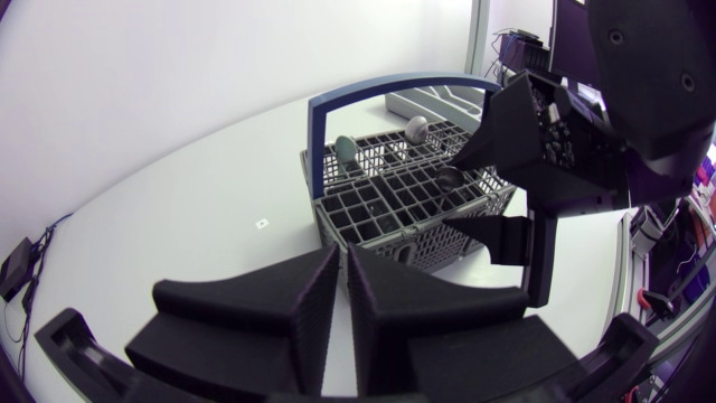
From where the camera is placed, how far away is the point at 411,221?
0.207 metres

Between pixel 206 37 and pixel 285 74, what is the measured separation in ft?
0.853

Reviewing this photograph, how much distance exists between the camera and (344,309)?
0.261m

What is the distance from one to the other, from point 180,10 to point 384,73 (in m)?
0.749

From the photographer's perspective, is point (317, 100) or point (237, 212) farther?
point (237, 212)

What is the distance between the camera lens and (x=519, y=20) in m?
1.438

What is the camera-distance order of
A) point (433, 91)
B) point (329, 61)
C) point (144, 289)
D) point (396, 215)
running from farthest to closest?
1. point (329, 61)
2. point (433, 91)
3. point (144, 289)
4. point (396, 215)

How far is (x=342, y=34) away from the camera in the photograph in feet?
2.336

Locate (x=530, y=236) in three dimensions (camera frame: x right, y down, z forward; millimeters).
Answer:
(108, 32, 119)

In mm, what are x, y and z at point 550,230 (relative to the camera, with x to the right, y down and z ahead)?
(123, 29, 115)

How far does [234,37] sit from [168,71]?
0.184m

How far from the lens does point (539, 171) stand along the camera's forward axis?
0.081m

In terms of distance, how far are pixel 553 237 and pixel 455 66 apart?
54.10 inches

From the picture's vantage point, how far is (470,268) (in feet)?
0.952

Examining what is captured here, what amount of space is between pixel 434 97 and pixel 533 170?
0.558m

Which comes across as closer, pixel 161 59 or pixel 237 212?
pixel 237 212

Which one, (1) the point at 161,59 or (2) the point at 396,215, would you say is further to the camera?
(1) the point at 161,59

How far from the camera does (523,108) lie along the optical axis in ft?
0.269

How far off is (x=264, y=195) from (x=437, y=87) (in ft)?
1.924

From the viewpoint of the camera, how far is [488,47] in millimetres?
1251

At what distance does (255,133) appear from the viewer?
0.568 metres

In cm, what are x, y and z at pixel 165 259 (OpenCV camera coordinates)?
(-27.9, 11.7, 30.2)

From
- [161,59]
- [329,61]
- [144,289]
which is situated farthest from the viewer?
[329,61]
